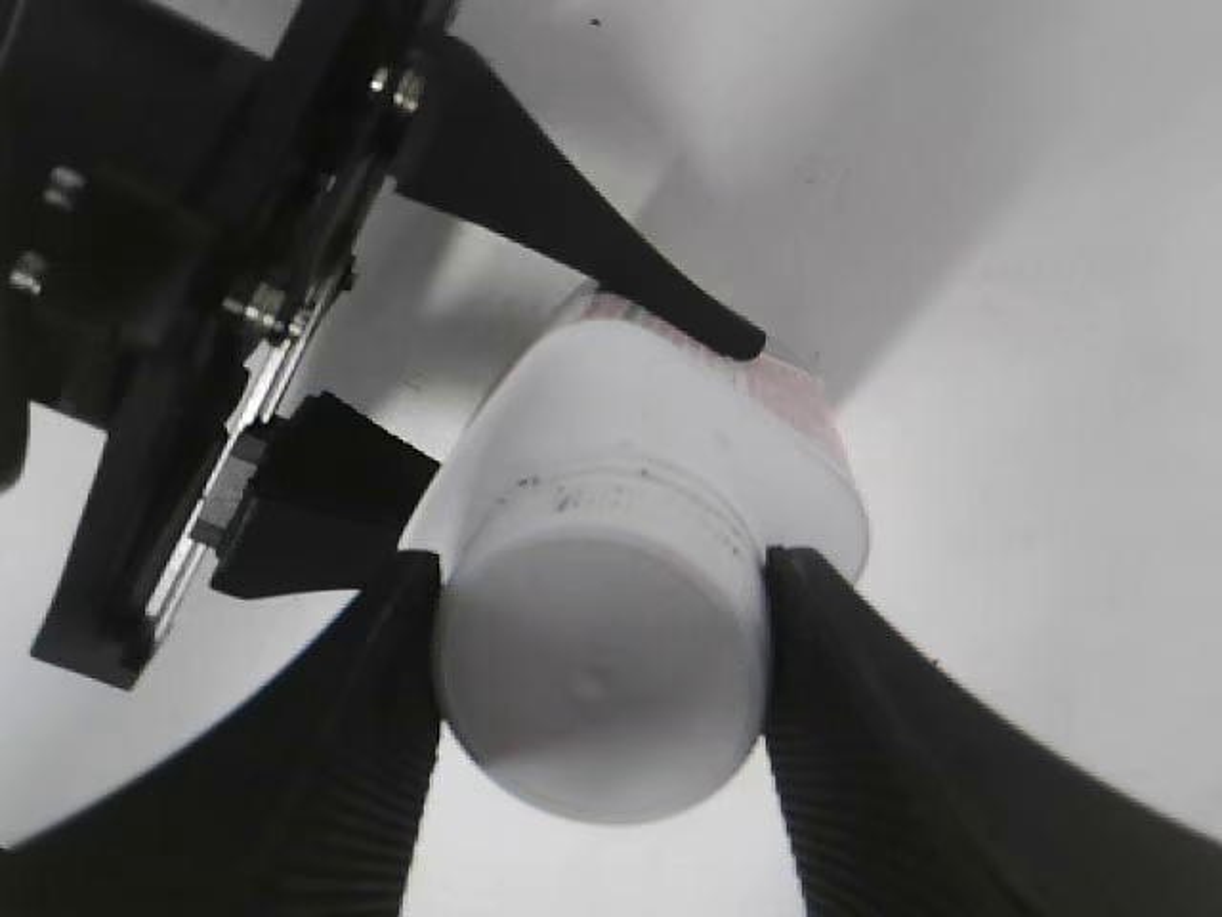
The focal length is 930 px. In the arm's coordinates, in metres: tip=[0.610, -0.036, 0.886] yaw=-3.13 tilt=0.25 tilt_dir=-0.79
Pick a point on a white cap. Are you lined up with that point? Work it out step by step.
White cap: at (604, 621)
Going straight down, the gripper lands at: (606, 620)
Offset right in the image ≈ 0.004 m
Offset up in the image ≈ 0.014 m
Image right, in the arm's axes = (cos(yaw), sin(yaw)) = (cos(-3.13), sin(-3.13)) = (-1.000, -0.012)
Image up, in the arm's axes = (-sin(yaw), cos(yaw)) = (0.012, -1.000)
Move = offset right × image right + offset up × image up = 0.004 × (-1.000, -0.012) + 0.014 × (0.012, -1.000) = (-0.004, -0.014) m
Goal = tip + move = (0.610, -0.036) + (-0.004, -0.014) = (0.606, -0.050) m
Distance to move = √((-0.004)² + (-0.014)²) = 0.015 m
Lined up (within 0.02 m)? 0.015 < 0.02, so yes
